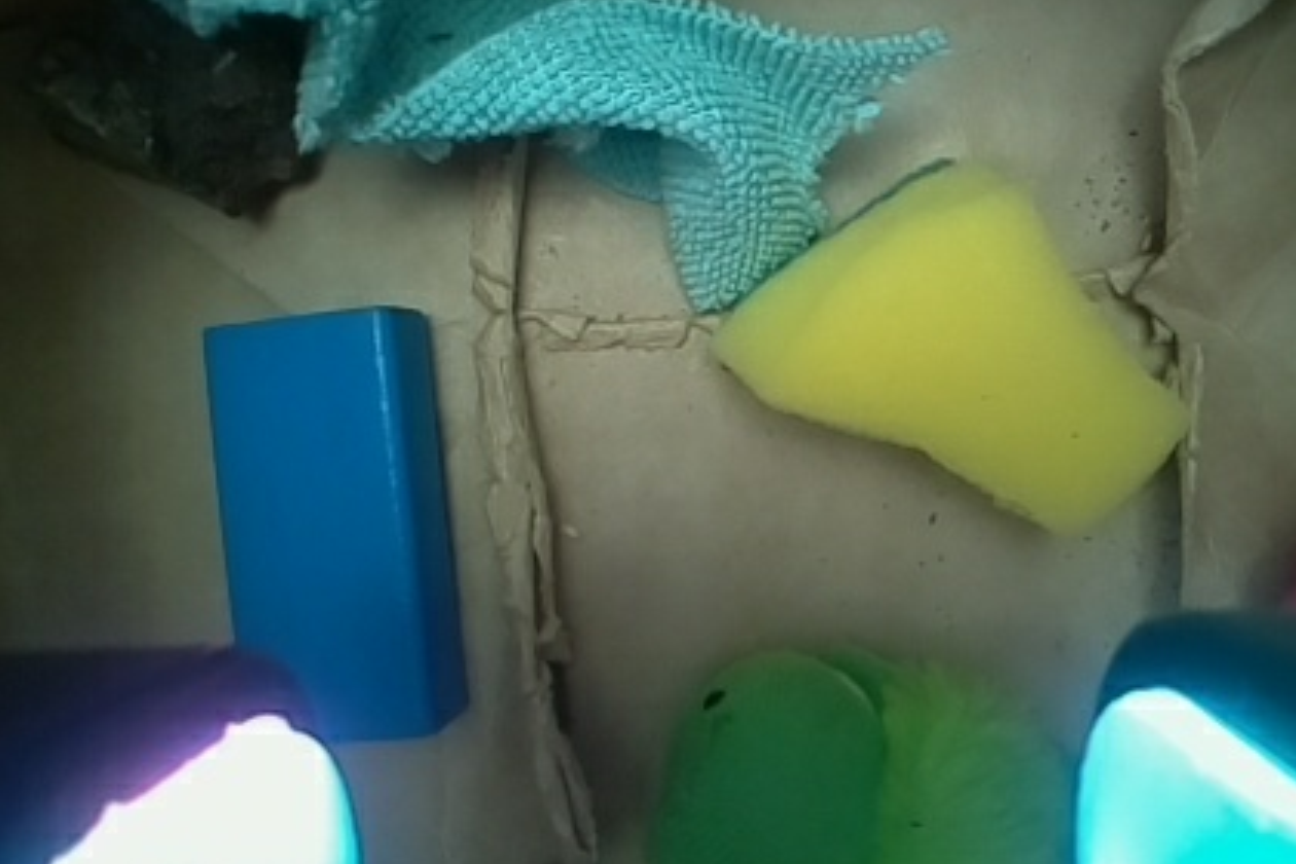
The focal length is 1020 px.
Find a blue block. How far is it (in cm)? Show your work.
Pixel: (325, 418)
Endpoints: (314, 317), (357, 738)
Size in the image = √((357 - 314)² + (738 - 317)²) = 423 px
True size ≈ 6.6 cm
Depth = focal length × true size / size in the image = 1020 × 6.6 / 423 = 15.9 cm
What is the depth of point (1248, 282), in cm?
16.8
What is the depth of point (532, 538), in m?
0.17
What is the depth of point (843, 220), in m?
0.16
